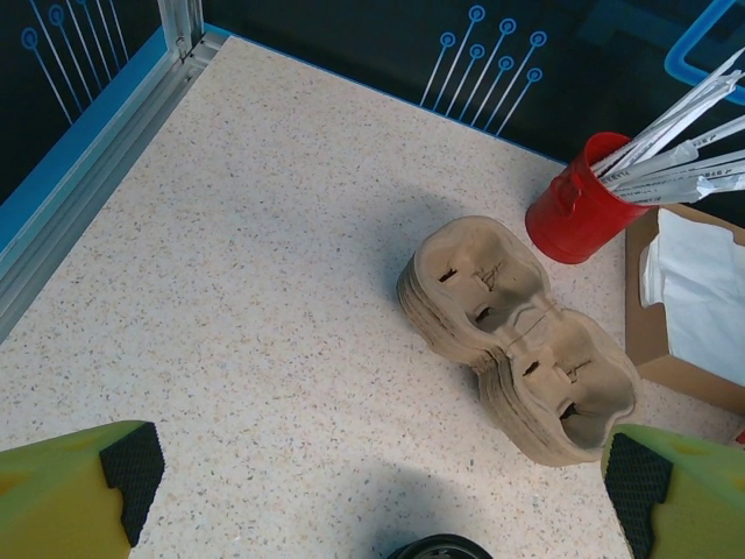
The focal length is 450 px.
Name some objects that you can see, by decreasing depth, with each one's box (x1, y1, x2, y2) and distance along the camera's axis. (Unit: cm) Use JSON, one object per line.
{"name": "white paper napkin", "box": [640, 208, 745, 385], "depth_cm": 50.3}
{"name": "cardboard box", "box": [625, 205, 745, 415], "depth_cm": 46.8}
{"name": "red metal cup", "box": [525, 133, 651, 264], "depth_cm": 46.2}
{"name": "cardboard cup carrier", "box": [397, 217, 641, 466], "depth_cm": 38.9}

